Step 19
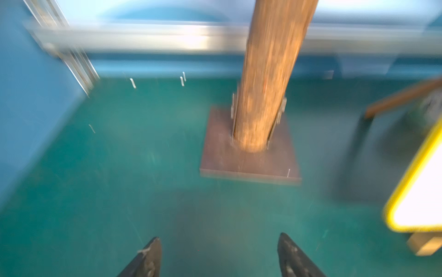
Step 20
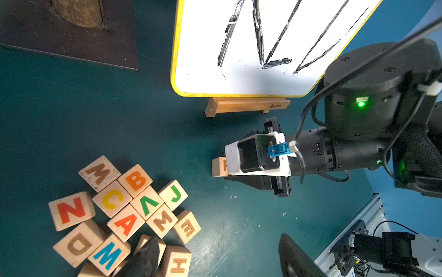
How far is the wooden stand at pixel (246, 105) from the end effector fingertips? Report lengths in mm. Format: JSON {"result_mm": 228}
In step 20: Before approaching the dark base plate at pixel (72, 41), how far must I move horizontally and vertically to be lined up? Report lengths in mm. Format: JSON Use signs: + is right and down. {"right_mm": -198, "down_mm": -117}
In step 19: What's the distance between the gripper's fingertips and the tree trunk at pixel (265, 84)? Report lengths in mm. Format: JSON {"result_mm": 137}
